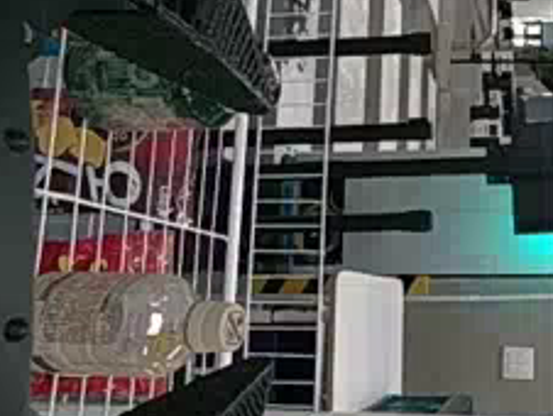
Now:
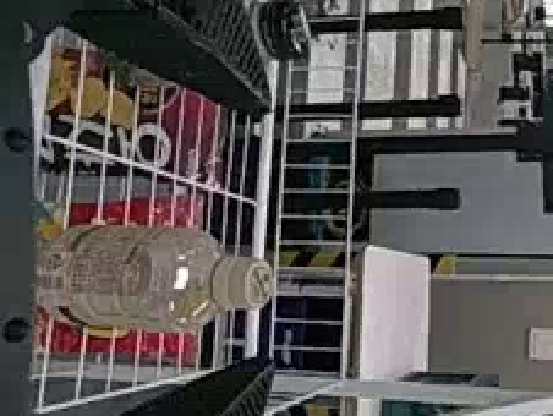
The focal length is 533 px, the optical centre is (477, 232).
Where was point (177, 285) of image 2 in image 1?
[150, 330]
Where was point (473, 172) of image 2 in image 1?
[444, 194]
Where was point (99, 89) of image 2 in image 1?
[69, 127]
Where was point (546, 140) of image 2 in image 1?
[515, 162]
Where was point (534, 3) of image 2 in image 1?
[503, 23]
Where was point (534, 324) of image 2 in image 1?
[507, 342]
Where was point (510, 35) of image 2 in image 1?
[479, 55]
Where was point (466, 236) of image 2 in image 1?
[438, 257]
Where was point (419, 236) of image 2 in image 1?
[392, 258]
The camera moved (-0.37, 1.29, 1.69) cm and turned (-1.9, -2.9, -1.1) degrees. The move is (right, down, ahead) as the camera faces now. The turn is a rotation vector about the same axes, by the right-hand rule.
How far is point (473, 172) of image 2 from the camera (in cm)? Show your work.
In image 1: (444, 194)
Lens distortion: small
Corrected for the turn = (444, 194) rotated by (1.9, 2.9, 1.1) degrees = (472, 176)
Shift in y = 176 - 172 = 4 px, too small to triangulate
Depth by eye ≈ 227.8 cm
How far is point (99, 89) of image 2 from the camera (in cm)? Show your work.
In image 1: (69, 127)
Lens distortion: too large to triangulate
Depth by eye ≈ 49.7 cm
